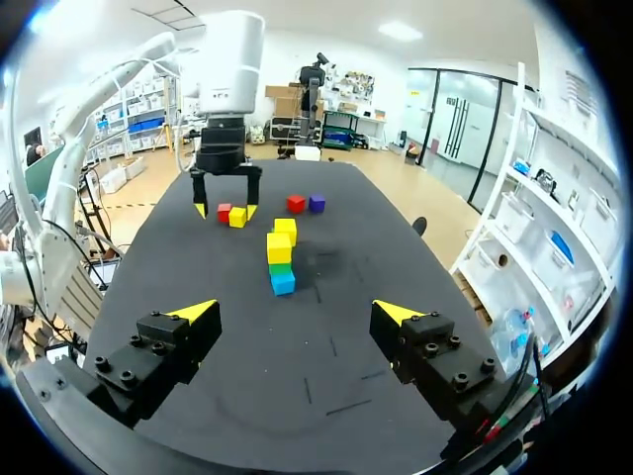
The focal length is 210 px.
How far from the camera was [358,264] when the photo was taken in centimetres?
37.6

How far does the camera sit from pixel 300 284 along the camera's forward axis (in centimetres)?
32.8

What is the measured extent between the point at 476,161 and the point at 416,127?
177.5 centimetres

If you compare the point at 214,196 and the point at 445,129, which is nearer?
the point at 214,196

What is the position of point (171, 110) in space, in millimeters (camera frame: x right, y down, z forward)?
(-2625, -2401, 3072)

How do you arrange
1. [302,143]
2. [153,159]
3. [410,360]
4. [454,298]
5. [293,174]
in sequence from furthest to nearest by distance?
[153,159] > [302,143] > [293,174] > [454,298] > [410,360]

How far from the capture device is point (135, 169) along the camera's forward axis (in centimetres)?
237.6

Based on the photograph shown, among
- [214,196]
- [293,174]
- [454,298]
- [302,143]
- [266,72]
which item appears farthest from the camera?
[266,72]

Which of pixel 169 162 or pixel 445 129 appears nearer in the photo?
pixel 169 162

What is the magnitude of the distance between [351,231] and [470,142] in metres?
3.914

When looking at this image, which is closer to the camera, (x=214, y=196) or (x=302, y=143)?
(x=214, y=196)

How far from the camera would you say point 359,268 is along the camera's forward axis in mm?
369

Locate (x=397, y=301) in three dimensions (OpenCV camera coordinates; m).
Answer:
(0.158, 0.120, 0.312)

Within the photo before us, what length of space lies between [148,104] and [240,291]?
462.4cm

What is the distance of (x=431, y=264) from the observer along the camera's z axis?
1.280 ft

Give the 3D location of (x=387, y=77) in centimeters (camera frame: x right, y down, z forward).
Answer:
(193.8, -349.8, 356.5)

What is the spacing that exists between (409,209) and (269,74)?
11.537ft

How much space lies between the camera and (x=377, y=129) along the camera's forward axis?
4289mm

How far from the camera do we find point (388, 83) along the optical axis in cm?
365.0

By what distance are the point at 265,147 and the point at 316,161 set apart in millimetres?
3016

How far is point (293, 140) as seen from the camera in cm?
326.2

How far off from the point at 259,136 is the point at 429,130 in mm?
3538

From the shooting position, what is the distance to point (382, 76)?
11.640ft
